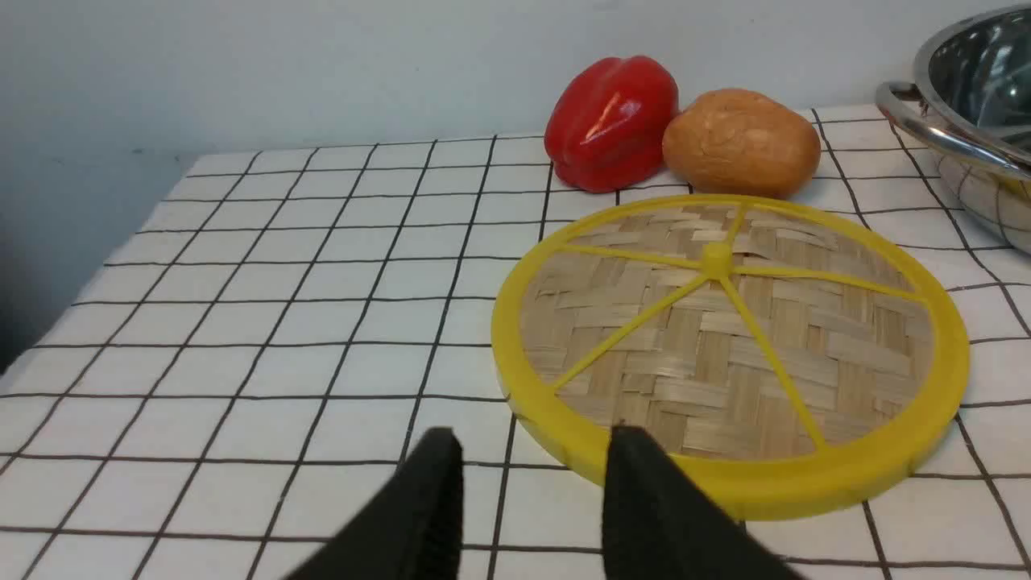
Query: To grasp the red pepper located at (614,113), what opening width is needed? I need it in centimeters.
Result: Looks like 7.1 centimeters.
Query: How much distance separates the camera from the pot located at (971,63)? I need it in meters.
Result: About 0.454 meters.
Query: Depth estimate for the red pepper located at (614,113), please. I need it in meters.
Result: That's 0.451 meters.
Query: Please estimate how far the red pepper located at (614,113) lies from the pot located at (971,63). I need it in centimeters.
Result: It's about 22.5 centimeters.
